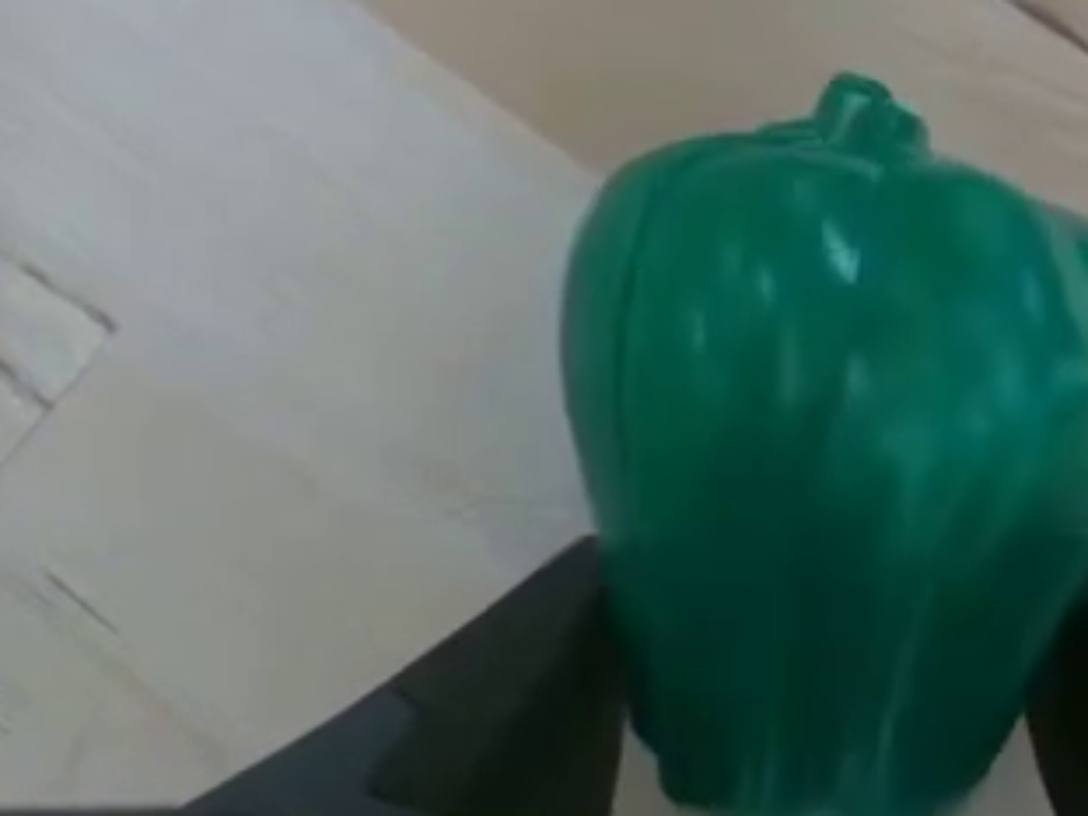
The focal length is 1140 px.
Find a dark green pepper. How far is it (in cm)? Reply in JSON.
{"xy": [848, 492], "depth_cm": 7.3}
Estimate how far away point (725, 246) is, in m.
0.076
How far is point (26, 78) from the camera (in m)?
0.126
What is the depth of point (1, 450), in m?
0.117
